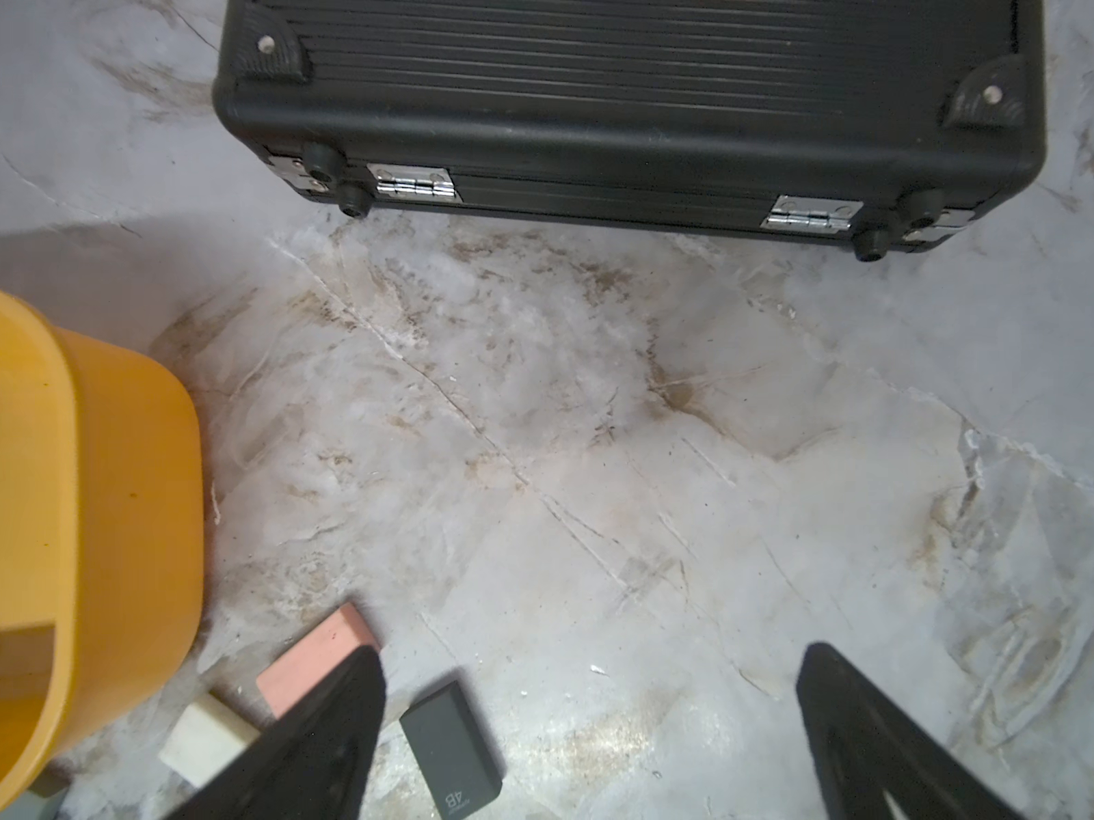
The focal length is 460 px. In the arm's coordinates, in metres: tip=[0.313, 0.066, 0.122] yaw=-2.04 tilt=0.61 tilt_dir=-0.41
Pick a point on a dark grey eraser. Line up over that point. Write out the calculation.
Dark grey eraser: pixel (452, 749)
Where the gripper would land: (606, 569)
Error right in the picture ≈ -0.063 m
Error up in the picture ≈ -0.064 m
Picture right, in the arm's axes = (cos(yaw), sin(yaw)) = (cos(-2.04), sin(-2.04)) = (-0.452, -0.892)
Picture up, in the arm's axes = (-sin(yaw), cos(yaw)) = (0.892, -0.452)
Move = error right × picture right + error up × picture up = -0.063 × (-0.452, -0.892) + (-0.064) × (0.892, -0.452) = (-0.029, 0.085) m
Goal = tip + move = (0.313, 0.066) + (-0.029, 0.085) = (0.284, 0.151) m
Length of the move = √((-0.029)² + 0.085²) = 0.090 m
Already lined up (within 0.02 m)? 0.090 ≥ 0.02, so no
